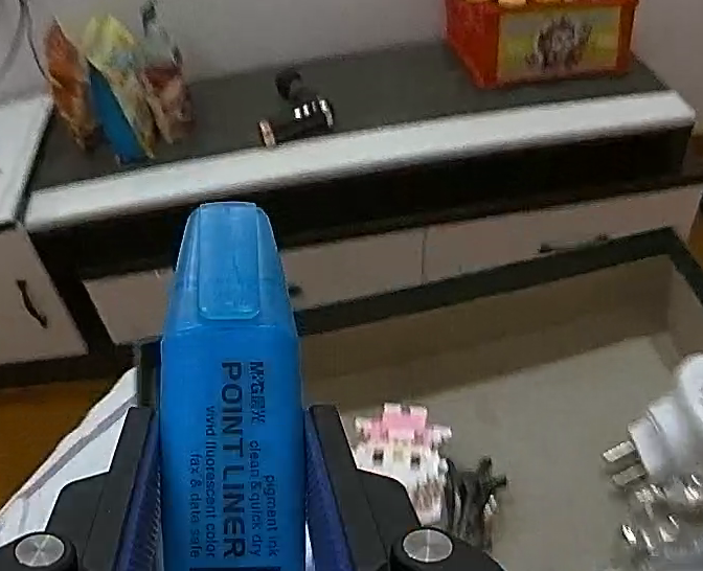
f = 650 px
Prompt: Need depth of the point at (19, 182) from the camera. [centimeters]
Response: Looks like 94.5 centimeters.

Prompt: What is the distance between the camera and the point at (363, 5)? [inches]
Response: 45.9 inches, roughly.

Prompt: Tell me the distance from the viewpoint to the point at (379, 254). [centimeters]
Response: Roughly 110.0 centimeters from the viewpoint.

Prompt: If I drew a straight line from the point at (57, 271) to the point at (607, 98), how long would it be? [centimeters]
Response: That's roughly 101.9 centimeters.

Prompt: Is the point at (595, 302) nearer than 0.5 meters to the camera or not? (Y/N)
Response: Y.

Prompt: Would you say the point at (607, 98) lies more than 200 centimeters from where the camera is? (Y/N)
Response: N.

